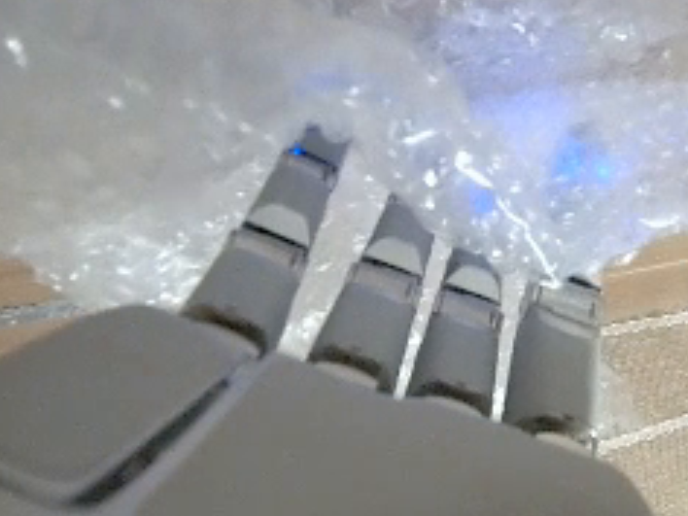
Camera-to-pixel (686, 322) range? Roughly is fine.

Approximately 0.71 m

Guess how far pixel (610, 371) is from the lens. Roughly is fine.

Approximately 0.66 m

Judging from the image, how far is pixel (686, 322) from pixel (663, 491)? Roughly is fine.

Approximately 0.19 m

